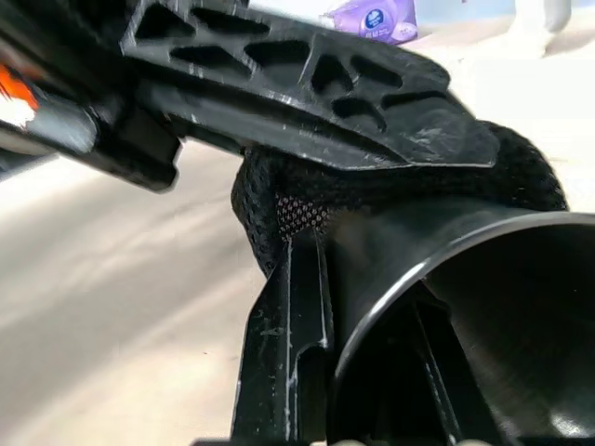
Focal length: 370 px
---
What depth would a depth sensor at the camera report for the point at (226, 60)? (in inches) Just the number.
2.8
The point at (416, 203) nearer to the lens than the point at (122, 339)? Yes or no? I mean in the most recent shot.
yes
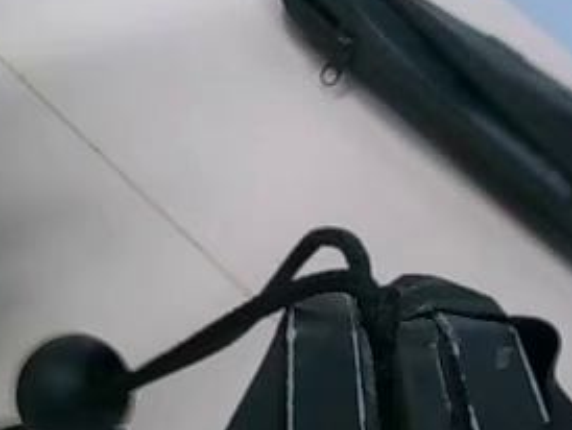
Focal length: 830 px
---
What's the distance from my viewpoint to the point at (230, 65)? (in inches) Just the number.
15.3
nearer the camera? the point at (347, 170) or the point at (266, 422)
point at (266, 422)
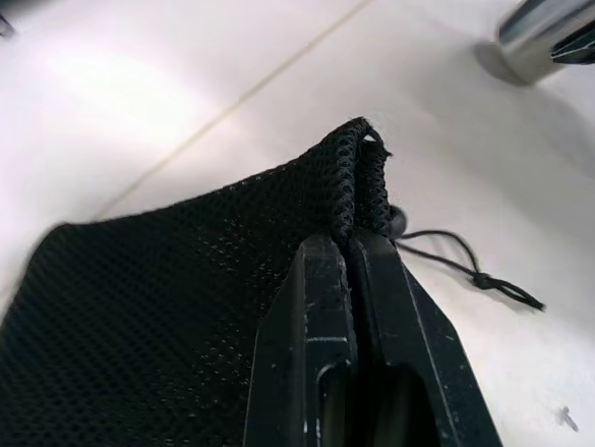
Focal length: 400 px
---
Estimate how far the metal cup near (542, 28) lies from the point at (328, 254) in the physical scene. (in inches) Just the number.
8.8
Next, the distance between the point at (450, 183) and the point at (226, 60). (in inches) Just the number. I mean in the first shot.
1.9
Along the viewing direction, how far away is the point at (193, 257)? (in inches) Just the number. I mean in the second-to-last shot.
11.2
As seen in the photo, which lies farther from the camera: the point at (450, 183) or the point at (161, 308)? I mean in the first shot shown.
point at (161, 308)
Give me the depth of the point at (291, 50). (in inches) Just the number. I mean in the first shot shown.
2.8
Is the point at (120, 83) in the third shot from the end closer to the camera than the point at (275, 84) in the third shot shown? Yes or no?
yes
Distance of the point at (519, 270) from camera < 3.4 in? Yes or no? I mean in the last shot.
no
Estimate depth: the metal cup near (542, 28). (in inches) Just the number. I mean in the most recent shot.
8.5
